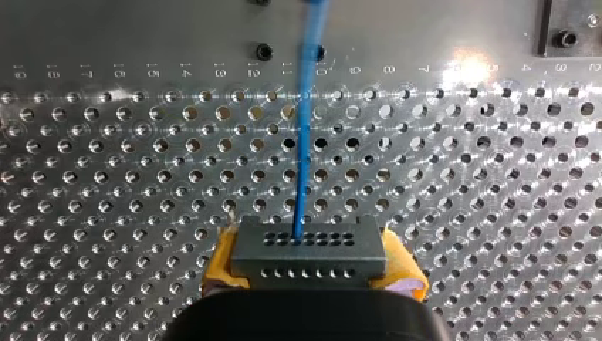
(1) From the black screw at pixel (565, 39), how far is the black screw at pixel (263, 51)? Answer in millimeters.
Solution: 171 mm.
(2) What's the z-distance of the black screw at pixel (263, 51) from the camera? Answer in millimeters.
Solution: 250 mm.
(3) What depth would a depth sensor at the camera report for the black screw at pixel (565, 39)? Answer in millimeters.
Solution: 241 mm.
